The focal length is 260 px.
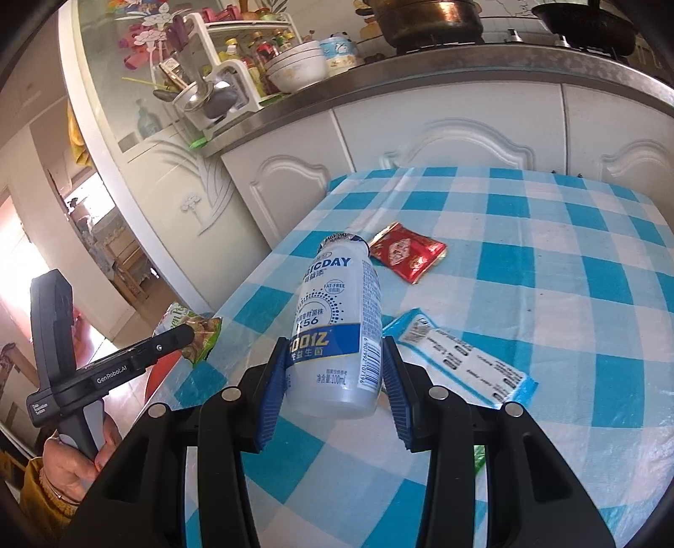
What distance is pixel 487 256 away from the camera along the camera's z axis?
0.721 feet

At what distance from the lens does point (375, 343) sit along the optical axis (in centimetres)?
10.3

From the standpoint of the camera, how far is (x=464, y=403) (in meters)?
0.068

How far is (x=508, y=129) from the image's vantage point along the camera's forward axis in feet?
0.960

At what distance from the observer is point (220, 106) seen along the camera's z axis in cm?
47.4

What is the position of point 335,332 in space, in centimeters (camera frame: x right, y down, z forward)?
(-0.1, 2.0, 9.8)

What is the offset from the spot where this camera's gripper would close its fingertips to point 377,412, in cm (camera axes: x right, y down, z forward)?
(2.4, 5.1, 2.4)

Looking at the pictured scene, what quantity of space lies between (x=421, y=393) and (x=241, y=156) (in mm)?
706

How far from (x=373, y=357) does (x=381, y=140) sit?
1.433 ft

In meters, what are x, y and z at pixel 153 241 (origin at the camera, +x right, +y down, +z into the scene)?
(-0.500, -0.101, 0.563)

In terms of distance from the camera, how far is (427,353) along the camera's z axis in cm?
15.6

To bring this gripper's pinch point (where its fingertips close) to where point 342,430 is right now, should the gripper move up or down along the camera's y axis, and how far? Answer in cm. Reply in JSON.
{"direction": "down", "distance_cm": 6.3}

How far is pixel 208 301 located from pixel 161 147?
1.668ft

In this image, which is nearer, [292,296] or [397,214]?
[292,296]

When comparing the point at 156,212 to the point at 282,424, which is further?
the point at 156,212

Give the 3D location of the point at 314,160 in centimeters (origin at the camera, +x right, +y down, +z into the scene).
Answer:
(-5.3, -25.7, 52.2)

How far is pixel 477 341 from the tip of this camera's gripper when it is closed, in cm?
10.6

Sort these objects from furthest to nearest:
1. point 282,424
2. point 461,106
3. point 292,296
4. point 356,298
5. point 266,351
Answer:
point 461,106 > point 292,296 > point 266,351 > point 282,424 > point 356,298

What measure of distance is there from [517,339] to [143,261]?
9.640 ft

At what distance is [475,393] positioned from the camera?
126 millimetres

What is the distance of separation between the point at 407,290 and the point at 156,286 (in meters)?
2.782

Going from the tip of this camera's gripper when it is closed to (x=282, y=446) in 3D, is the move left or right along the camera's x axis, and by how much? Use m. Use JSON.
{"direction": "left", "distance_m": 0.041}

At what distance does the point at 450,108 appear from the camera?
1.052ft

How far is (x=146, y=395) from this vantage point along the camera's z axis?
331mm

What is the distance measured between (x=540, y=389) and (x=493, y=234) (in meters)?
0.171

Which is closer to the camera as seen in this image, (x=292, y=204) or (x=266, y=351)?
(x=266, y=351)

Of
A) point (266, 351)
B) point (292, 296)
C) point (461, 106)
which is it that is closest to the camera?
point (266, 351)
